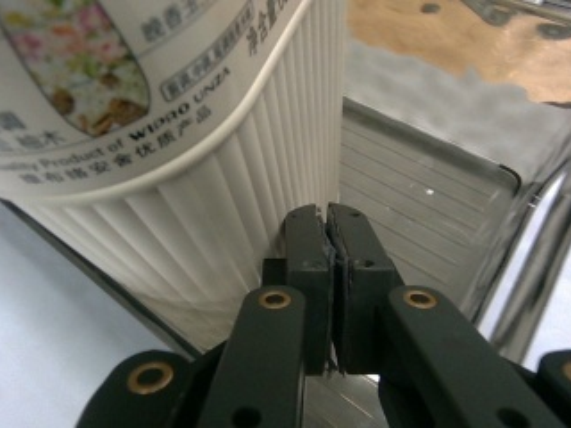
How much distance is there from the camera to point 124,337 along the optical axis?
161mm

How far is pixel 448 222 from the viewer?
17.5cm

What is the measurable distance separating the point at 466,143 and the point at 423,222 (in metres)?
0.048

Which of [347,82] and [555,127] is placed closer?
[555,127]

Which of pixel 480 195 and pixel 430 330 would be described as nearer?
pixel 430 330

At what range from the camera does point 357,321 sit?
0.079m

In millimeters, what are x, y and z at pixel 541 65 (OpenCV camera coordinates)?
(96, -56, 144)

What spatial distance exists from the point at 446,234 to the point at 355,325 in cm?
11.1

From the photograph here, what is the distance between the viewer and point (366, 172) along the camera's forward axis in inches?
7.55

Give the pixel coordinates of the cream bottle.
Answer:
(134,134)

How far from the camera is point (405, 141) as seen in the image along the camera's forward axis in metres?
0.198

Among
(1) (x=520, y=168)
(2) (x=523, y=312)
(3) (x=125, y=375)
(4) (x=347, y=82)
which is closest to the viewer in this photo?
(3) (x=125, y=375)

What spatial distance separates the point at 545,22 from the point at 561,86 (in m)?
0.026

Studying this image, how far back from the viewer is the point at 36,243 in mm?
186

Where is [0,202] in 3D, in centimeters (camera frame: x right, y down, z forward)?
(-14.8, -0.6, 20.0)

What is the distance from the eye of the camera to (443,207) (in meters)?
0.179

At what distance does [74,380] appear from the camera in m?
0.154

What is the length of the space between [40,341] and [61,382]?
0.071ft
